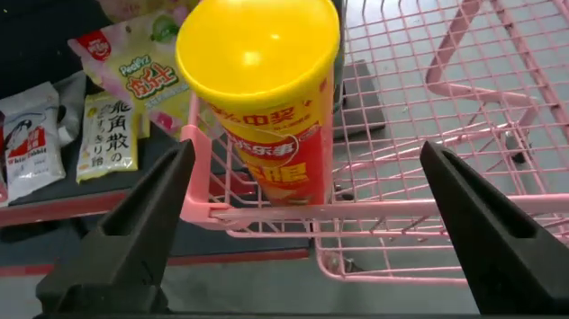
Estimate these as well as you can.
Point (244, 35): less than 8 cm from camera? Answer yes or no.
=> No.
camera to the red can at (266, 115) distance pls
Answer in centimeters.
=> 11.8 cm.
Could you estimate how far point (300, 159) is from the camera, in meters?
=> 0.162 m.
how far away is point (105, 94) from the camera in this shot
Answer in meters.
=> 0.588 m.
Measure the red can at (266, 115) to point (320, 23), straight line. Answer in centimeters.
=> 4.0 cm.
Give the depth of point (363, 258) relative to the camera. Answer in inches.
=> 31.4 in.
